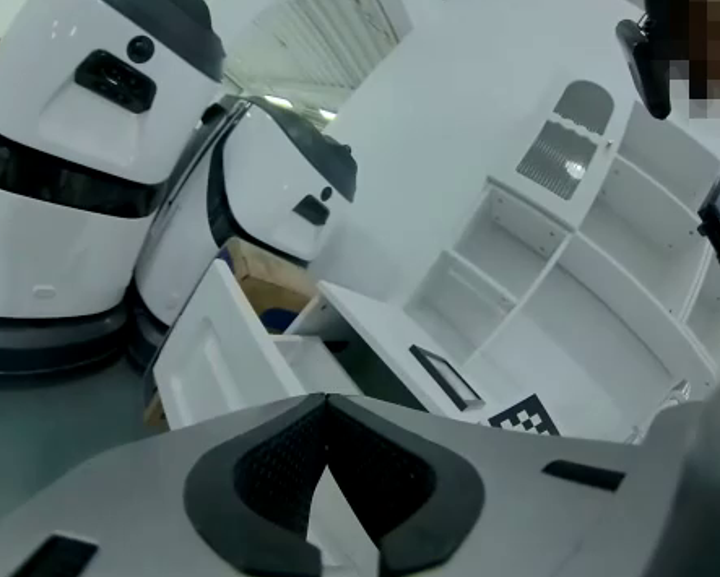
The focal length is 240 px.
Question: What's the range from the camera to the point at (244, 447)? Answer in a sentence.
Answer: Its depth is about 62 mm.

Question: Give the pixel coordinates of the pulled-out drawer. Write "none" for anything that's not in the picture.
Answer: (210, 360)

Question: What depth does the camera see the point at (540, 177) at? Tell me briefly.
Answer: Roughly 596 mm from the viewpoint.

